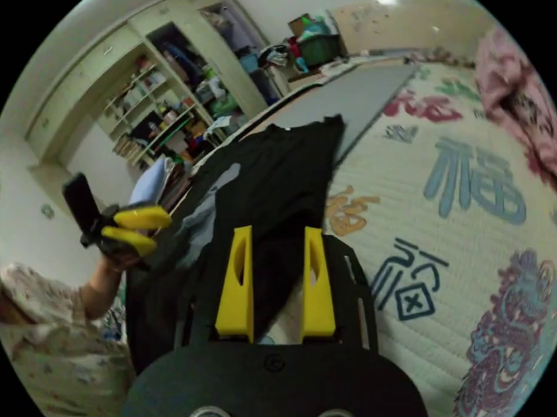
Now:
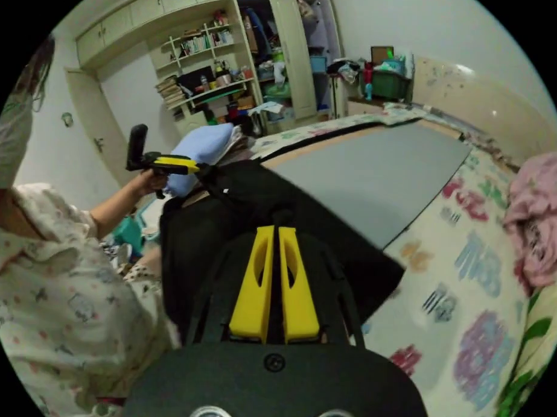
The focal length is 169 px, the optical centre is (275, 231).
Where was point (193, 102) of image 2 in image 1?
[151, 149]
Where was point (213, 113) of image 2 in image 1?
[174, 151]
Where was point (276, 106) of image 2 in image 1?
[225, 119]
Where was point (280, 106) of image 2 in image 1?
[229, 118]
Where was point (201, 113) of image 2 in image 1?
[163, 156]
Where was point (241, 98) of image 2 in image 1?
[193, 126]
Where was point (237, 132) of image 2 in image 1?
[170, 162]
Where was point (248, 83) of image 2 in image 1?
[193, 110]
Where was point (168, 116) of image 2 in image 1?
[136, 171]
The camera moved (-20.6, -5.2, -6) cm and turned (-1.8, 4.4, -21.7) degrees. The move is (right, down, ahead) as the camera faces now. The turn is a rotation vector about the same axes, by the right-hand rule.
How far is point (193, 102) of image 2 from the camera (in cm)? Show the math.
Same point in image 1: (151, 149)
Lens distortion: too large to triangulate
Estimated depth ≈ 181.8 cm
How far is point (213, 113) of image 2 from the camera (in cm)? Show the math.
Same point in image 1: (174, 151)
Lens distortion: too large to triangulate
Estimated depth ≈ 219.6 cm
